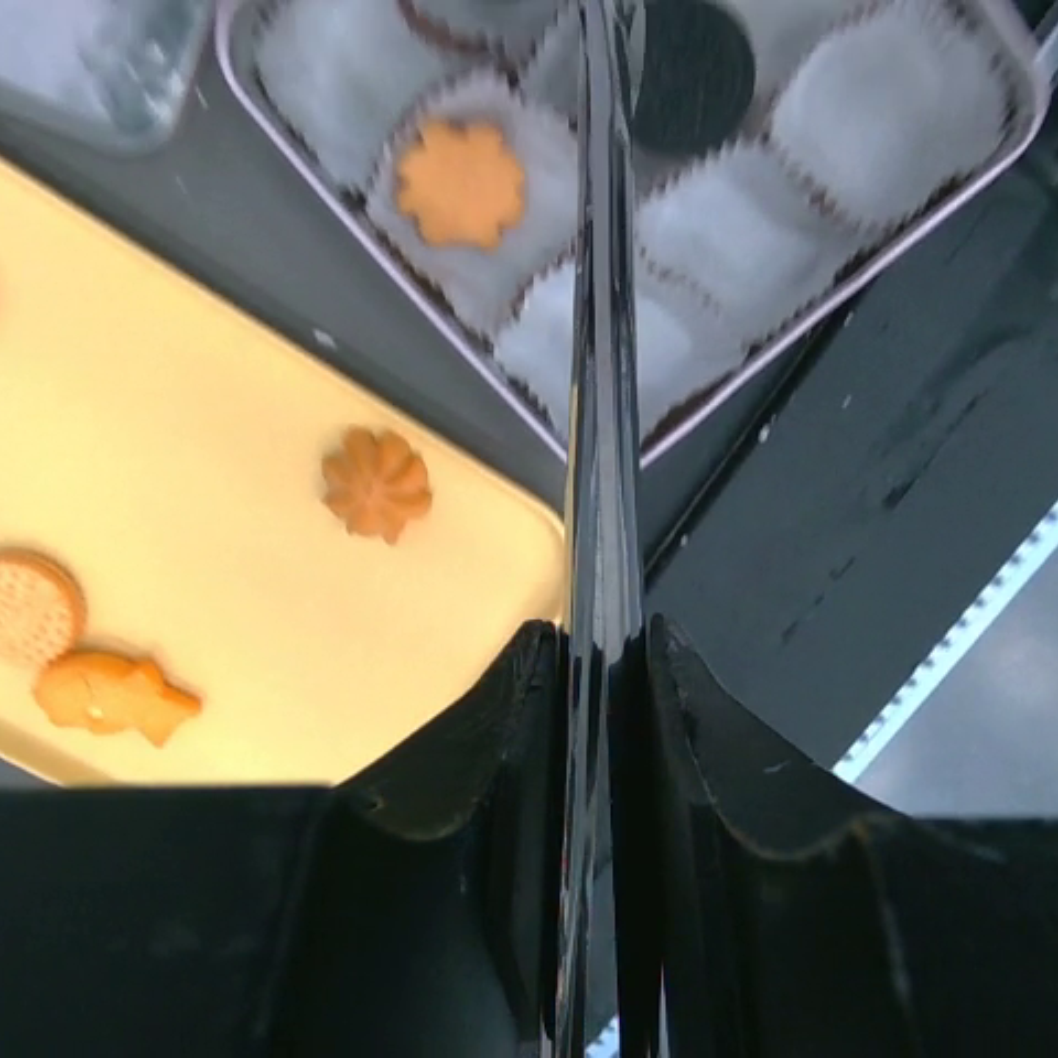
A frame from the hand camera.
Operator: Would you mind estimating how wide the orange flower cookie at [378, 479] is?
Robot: 3.9 centimeters
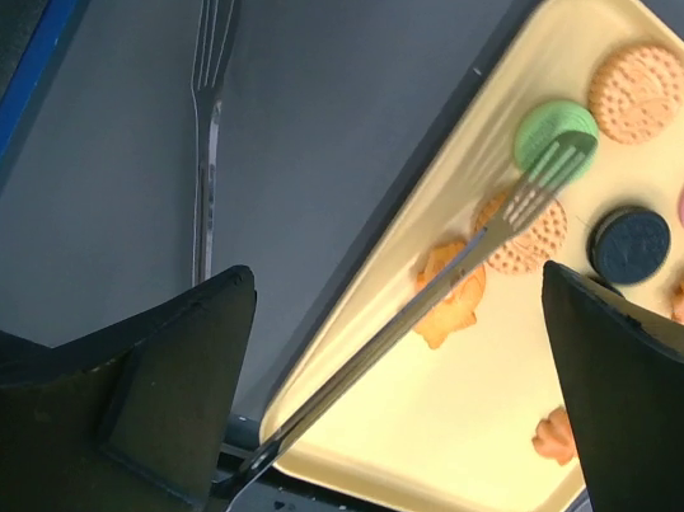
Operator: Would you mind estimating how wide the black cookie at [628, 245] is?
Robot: 4.5 centimeters
